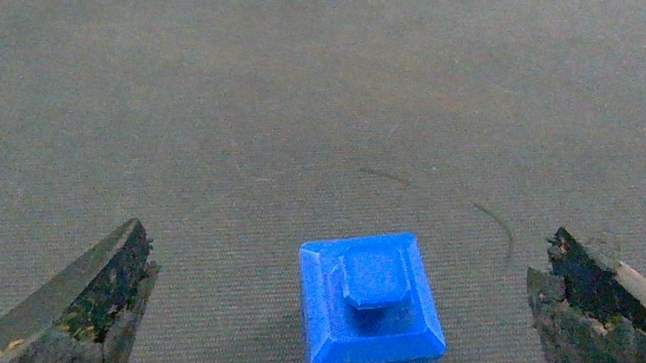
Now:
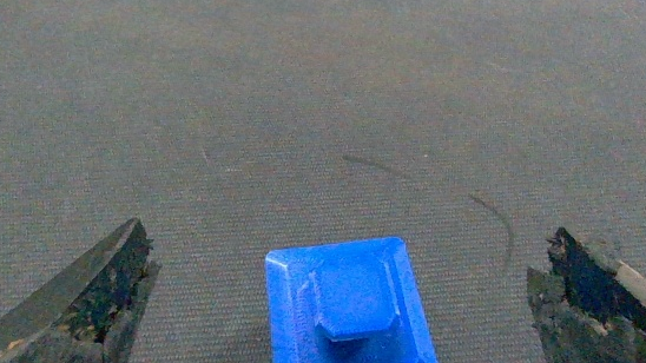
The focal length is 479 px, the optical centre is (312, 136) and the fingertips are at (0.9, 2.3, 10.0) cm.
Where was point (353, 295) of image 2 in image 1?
[374, 273]
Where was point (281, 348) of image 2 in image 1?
[314, 318]
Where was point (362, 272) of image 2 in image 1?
[381, 256]
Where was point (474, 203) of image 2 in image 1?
[477, 210]
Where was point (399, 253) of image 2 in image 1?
[411, 245]
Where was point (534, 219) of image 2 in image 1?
[533, 226]
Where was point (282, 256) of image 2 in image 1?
[314, 246]
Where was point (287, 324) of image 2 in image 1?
[319, 299]
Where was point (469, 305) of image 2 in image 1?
[473, 300]
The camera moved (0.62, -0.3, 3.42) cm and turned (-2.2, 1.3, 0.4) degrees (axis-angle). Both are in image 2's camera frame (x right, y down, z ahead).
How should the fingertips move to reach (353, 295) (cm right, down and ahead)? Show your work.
Match in image 1: (374, 273)
Lens distortion: small
Without the rotation = (374, 273) rotated by (2.2, -1.3, -0.4) degrees = (363, 253)
Shift in y = 253 - 295 = -42 px
Pixels from centre = 253 - 136 = 117 px
Depth = (focal length · move down - pixels from centre · move ahead) / shift = (479 · (-0.3) - 117 · 3.42) / (-42) = (-143.7 - 400.14) / (-42) = -543.84 / (-42) = 12.9 cm
Right of the camera = (x - centre x) · depth / focal length = (353 - 312) · 12.9 / 479 = 1.1 cm
Down from the camera = (y - centre y) · depth / focal length = (295 - 136) · 12.9 / 479 = 4.3 cm
From the fingertips = (right, down, depth) - fingertips = (1.1, 4.3, 12.9) - (0.9, 2.3, 10.0) = (0.2, 2.0, 2.9) cm
Between the fingers? no
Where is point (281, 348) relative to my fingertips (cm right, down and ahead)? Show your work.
Match in image 1: (314, 318)
Lens distortion: small
Without the rotation = (314, 318) rotated by (2.2, -1.3, -0.4) degrees = (304, 297)
Shift in y = 297 - 348 = -51 px
Pixels from centre = 297 - 136 = 161 px
Depth = (focal length · move down - pixels from centre · move ahead) / shift = (479 · (-0.3) - 161 · 3.42) / (-51) = (-143.7 - 550.62) / (-51) = -694.32 / (-51) = 13.6 cm
Right of the camera = (x - centre x) · depth / focal length = (281 - 312) · 13.6 / 479 = -0.9 cm
Down from the camera = (y - centre y) · depth / focal length = (348 - 136) · 13.6 / 479 = 6.0 cm
From the fingertips = (right, down, depth) - fingertips = (-0.9, 6.0, 13.6) - (0.9, 2.3, 10.0) = (-1.8, 3.7, 3.6) cm
Between the fingers? no
